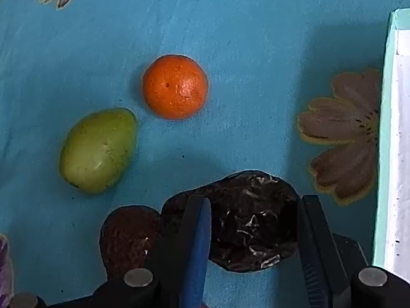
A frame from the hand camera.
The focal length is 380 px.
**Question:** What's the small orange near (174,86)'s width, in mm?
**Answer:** About 36mm

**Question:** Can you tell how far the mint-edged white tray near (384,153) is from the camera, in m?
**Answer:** About 0.132m

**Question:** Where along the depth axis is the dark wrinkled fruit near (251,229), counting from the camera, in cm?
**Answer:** About 11.5cm

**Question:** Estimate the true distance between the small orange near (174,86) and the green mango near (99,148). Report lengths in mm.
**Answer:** About 50mm

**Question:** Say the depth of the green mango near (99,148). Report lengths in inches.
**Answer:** About 7.1in

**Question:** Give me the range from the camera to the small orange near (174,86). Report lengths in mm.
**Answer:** About 192mm

